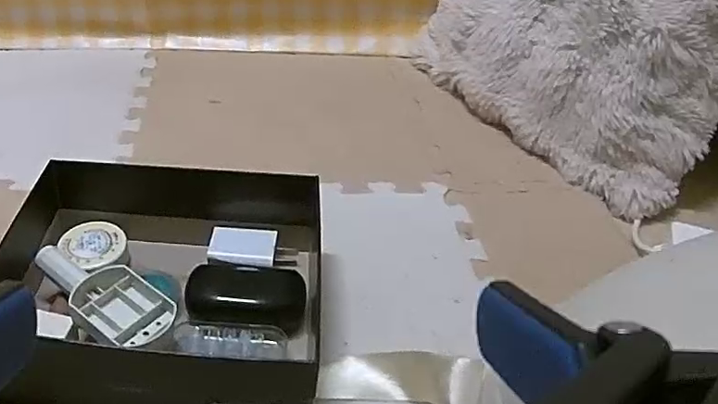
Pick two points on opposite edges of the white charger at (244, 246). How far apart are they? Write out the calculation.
True span ≈ 4.8 cm
Edge pixels: (209, 244), (275, 249)
Span in pixels = sqrt((275 - 209)^2 + (249 - 244)^2) = 66 px
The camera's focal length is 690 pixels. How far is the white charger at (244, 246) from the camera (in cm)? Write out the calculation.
Depth = focal length * true span / span in pixels = 690 * 4.8 / 66 = 50.2 cm
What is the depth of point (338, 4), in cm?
82.3
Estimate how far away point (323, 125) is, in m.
0.698
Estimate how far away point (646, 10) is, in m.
0.536
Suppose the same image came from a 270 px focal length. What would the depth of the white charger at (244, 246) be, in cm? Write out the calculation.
Depth = focal length * true span / span in pixels = 270 * 4.8 / 66 = 19.6 cm
